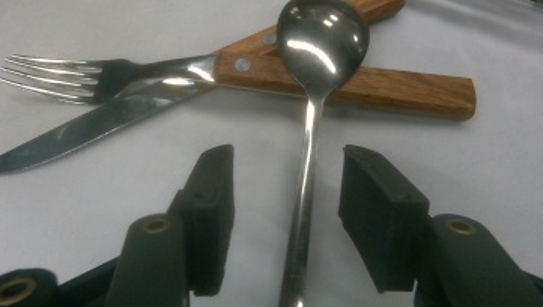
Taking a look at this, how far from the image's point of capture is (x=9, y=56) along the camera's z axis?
16.3 cm

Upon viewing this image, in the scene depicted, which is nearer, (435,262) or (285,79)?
(435,262)

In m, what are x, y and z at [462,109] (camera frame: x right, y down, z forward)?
(0.070, -0.016, 0.122)

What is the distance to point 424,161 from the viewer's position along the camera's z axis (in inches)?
4.98

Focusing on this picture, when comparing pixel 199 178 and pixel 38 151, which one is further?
pixel 38 151

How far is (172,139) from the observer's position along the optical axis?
139 mm

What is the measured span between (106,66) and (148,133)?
42mm

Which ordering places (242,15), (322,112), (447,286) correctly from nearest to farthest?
(447,286) < (322,112) < (242,15)

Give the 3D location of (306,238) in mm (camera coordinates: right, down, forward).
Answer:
(12, 31, 119)

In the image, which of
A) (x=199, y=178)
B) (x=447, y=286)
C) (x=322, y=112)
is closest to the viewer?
(x=447, y=286)

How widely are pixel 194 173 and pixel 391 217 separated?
48 millimetres

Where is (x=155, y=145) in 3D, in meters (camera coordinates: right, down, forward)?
(-0.050, -0.004, 0.139)

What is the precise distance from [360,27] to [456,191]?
0.234 ft

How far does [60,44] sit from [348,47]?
14.4 centimetres

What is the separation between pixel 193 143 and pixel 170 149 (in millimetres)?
10

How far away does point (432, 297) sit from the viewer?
6.5 cm

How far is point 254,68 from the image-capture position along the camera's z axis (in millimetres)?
123

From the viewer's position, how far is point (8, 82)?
0.514ft

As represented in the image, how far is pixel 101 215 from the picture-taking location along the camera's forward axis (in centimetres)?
13.0

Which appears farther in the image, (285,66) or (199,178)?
(285,66)

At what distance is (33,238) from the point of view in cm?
12.9

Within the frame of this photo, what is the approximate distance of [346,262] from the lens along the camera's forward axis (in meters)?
0.117

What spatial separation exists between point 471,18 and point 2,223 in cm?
22.0
